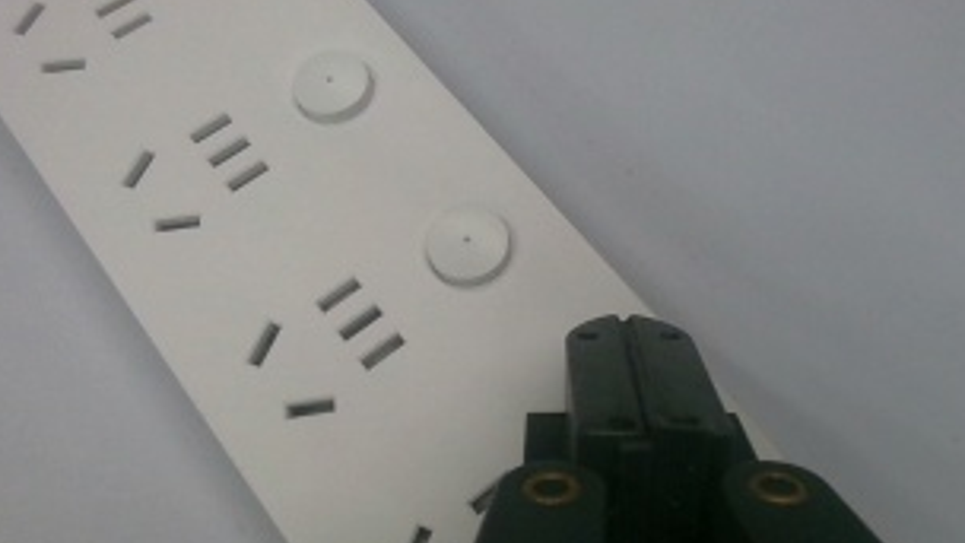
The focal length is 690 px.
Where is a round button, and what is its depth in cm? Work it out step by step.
Pixel: (468, 233)
Opposite edges: (426, 247), (509, 247)
Span in the image = 509 - 426 = 83 px
Real span ≈ 1.4 cm
Depth = focal length · real span / span in the image = 690 · 1.4 / 83 = 11.6 cm
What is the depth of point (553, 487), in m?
0.071
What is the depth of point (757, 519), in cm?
6.5
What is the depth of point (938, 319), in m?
0.149
